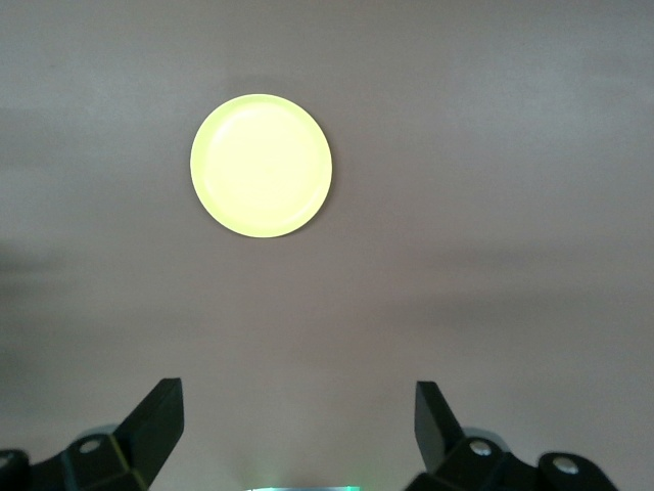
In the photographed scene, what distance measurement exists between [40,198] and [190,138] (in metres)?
0.226

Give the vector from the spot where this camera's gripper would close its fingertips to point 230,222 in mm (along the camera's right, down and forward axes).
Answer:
(-125, -94, 380)

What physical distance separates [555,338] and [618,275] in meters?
0.129

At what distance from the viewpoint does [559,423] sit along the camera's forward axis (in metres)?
0.631

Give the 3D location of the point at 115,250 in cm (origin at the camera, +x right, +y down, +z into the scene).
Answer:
(-30.2, 0.4, 55.7)

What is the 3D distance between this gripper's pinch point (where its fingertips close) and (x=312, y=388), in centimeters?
47.2

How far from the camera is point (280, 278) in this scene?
0.571 m

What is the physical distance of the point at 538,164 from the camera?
0.543m

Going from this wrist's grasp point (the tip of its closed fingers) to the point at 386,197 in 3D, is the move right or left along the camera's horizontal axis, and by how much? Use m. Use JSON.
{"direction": "right", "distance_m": 0.090}

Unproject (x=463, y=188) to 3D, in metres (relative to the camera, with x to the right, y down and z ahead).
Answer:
(0.186, -0.081, 0.548)

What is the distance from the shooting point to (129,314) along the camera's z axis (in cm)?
57.8

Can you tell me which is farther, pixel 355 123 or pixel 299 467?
pixel 299 467

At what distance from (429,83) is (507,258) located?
10.58 inches

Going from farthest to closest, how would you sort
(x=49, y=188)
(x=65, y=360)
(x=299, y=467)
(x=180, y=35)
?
1. (x=299, y=467)
2. (x=65, y=360)
3. (x=49, y=188)
4. (x=180, y=35)

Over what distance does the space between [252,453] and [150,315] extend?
27.5cm

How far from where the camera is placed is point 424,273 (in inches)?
22.57

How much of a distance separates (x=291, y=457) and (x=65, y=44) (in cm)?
67.2

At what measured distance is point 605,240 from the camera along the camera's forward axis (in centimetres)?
56.8

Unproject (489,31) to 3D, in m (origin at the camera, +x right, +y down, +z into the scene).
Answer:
(0.207, -0.279, 0.506)

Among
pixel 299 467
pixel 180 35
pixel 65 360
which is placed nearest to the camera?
pixel 180 35

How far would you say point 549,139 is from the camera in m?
0.536

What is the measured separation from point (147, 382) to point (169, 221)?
0.254 m

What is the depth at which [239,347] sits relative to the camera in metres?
0.592

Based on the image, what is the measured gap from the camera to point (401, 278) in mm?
574

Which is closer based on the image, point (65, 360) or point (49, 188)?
point (49, 188)

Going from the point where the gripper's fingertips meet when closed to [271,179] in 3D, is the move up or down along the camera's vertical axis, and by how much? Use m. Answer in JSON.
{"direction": "up", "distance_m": 0.151}

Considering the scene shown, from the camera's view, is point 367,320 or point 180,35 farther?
point 367,320
